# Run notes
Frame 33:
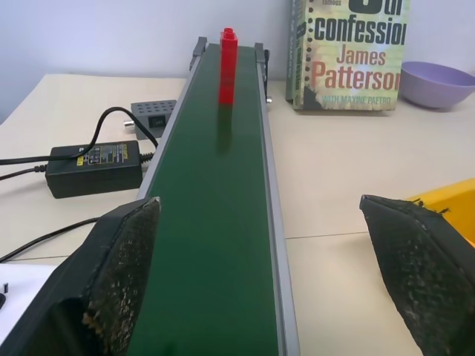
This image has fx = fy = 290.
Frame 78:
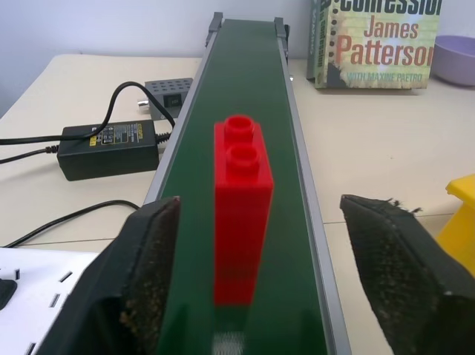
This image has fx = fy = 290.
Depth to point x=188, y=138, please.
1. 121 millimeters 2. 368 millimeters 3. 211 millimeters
3
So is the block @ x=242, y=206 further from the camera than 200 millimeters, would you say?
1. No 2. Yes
1
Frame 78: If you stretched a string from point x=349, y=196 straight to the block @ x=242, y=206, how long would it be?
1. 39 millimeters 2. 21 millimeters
1
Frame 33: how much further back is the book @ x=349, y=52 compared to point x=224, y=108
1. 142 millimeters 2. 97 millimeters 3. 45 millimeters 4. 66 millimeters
1
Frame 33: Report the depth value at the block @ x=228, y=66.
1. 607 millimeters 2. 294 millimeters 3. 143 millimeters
2
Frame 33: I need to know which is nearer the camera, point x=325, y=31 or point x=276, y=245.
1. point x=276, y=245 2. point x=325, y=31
1
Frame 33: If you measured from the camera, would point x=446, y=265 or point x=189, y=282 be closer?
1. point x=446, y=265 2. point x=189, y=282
1
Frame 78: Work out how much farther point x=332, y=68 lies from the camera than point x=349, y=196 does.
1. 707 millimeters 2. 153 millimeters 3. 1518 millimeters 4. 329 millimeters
4
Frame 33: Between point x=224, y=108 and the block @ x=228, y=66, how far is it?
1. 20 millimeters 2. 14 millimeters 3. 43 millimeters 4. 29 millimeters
3
